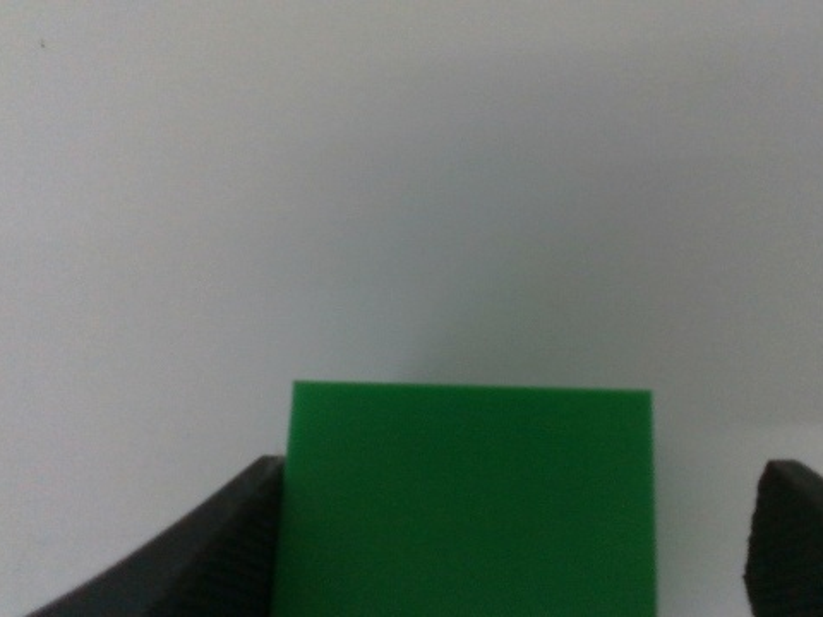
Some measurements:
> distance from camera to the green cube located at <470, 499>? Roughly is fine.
It's roughly 0.11 metres from the lens.
